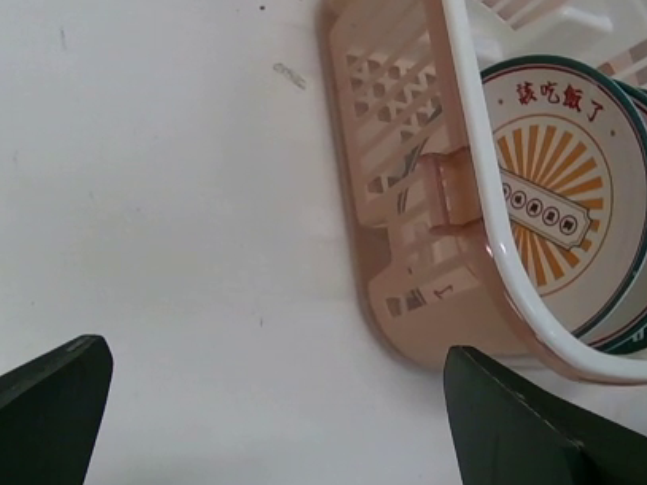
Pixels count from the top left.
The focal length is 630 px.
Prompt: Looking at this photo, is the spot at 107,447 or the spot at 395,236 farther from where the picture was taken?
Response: The spot at 395,236.

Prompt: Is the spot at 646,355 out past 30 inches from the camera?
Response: No.

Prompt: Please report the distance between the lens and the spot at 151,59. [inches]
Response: 17.1 inches.

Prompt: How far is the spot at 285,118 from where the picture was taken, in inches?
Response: 19.3 inches.

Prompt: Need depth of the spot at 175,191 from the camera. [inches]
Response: 16.4 inches.

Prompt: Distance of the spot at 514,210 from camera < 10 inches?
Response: No.

